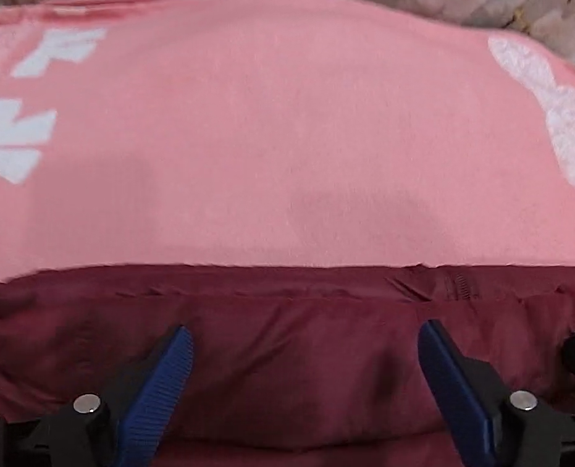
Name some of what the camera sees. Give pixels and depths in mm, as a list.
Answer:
- maroon jacket (303, 378): 122 mm
- pink blanket (303, 144): 279 mm

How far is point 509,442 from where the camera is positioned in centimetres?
6.1

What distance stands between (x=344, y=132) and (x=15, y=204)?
0.255 meters

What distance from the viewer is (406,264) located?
0.227 metres

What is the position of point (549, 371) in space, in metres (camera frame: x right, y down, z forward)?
(0.115, 0.063, 0.131)

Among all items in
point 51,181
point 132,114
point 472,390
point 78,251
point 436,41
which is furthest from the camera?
point 436,41

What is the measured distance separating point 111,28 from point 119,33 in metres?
0.019

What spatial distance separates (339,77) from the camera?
0.313 meters

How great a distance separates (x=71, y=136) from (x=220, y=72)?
13.8 centimetres

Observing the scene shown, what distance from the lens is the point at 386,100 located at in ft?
1.000

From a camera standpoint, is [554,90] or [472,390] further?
[554,90]

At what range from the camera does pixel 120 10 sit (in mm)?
358

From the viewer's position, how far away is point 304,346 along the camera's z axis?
0.128 meters

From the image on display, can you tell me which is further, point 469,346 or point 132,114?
point 132,114

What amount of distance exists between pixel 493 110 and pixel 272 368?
338mm

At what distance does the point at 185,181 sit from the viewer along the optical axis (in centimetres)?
25.0

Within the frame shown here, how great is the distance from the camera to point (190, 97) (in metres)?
0.292

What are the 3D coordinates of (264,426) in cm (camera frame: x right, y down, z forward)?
(-0.8, 6.5, 11.7)
